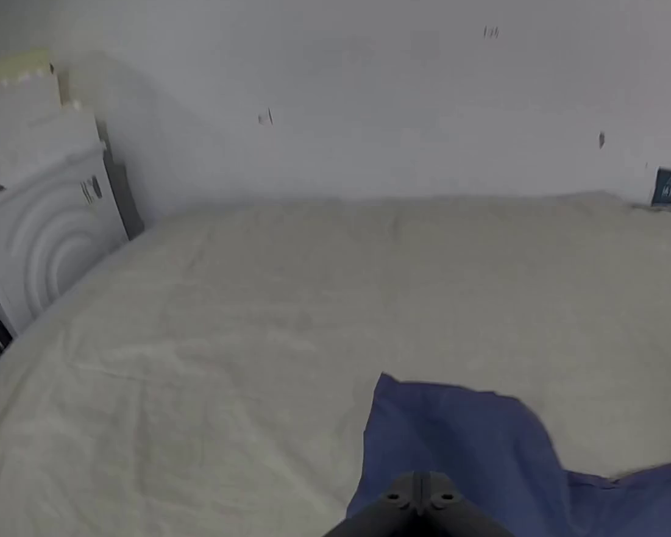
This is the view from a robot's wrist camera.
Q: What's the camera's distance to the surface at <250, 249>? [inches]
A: 28.5
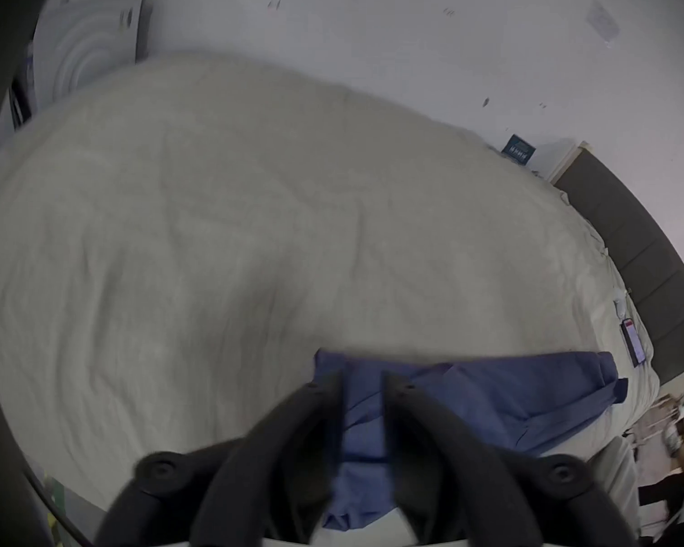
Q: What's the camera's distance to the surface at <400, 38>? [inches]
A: 27.5
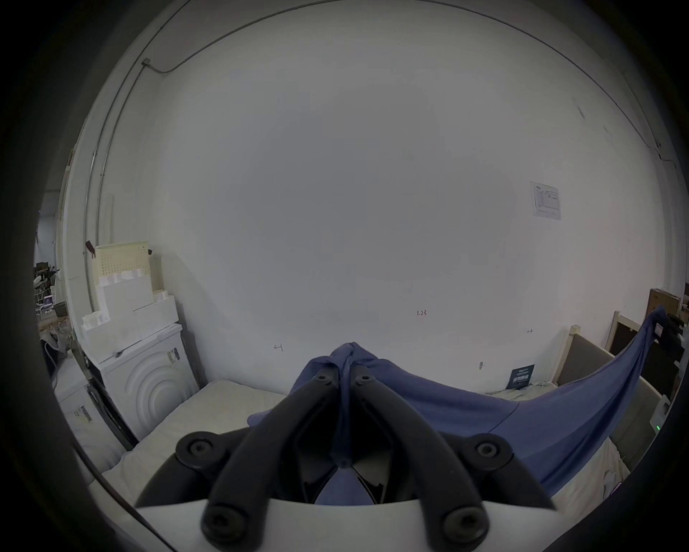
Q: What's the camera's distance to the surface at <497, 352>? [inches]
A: 30.2
